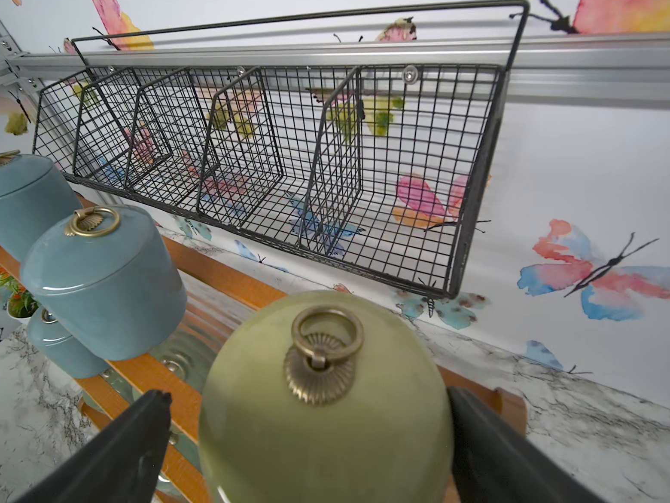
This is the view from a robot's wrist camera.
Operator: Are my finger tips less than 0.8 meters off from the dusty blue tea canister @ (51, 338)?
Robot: Yes
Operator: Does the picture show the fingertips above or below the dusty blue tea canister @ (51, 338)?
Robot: Below
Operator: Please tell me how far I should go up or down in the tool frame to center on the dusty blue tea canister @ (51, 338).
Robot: Down by 0.126 meters
